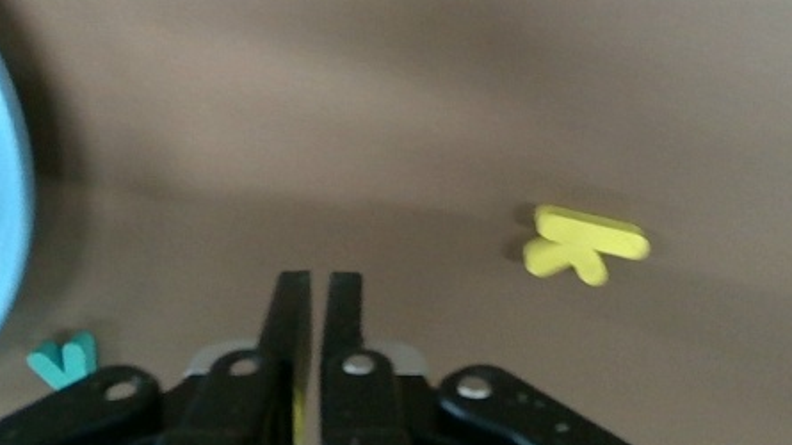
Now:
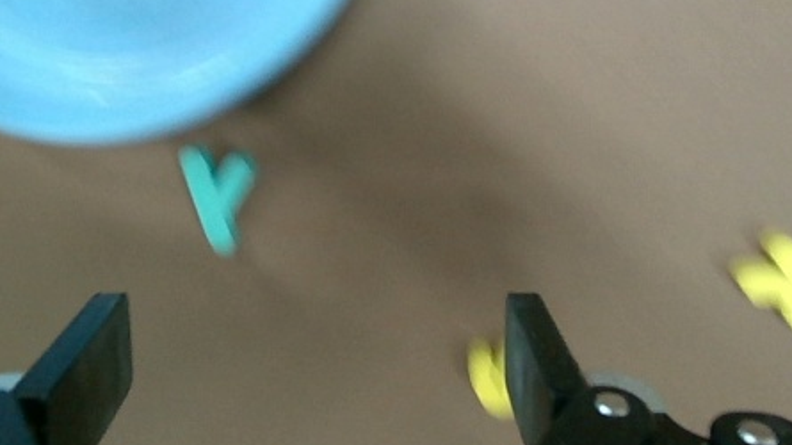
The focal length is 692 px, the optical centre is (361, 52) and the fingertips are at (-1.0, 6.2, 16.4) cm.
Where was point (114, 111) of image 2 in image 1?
out of view
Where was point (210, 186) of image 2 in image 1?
[59, 372]
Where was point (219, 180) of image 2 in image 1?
[63, 364]
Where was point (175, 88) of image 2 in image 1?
out of view
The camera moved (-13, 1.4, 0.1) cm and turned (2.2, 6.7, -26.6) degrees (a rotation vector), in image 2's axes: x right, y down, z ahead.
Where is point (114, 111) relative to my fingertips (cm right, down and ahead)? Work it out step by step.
Match in image 1: out of view, so can't triangulate
Depth ≈ 21.2 cm
Right of the camera = (x - centre x) × depth / focal length = (114 - 361) × 21.2 / 692 = -7.6 cm
Down from the camera = (y - centre y) × depth / focal length = (111 - 52) × 21.2 / 692 = 1.8 cm
Offset = (right, down, depth) - fingertips = (-7.6, 1.8, 21.2) - (-1.0, 6.2, 16.4) = (-6.6, -4.4, 4.8) cm
Between the fingers? no
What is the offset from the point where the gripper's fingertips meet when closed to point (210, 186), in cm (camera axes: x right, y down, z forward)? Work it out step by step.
Match in image 1: (59, 372)
Lens distortion: small
Corrected for the turn = (59, 372) rotated by (-2.2, -6.7, 26.6) degrees = (-177, 224)
Shift in x = -177 - 210 = -387 px
Pixels from centre = -177 - 361 = -538 px
Depth = (focal length × move right - pixels from centre × move ahead) / shift = (692 × (-13) - (-538) × 0.1) / (-387) = (-8996 - (-53.8)) / (-387) = -8942.2 / (-387) = 23.1 cm
Right of the camera = (x - centre x) × depth / focal length = (210 - 361) × 23.1 / 692 = -5.0 cm
Down from the camera = (y - centre y) × depth / focal length = (186 - 52) × 23.1 / 692 = 4.5 cm
Offset = (right, down, depth) - fingertips = (-5.0, 4.5, 23.1) - (-1.0, 6.2, 16.4) = (-4.0, -1.7, 6.7) cm
Between the fingers? no
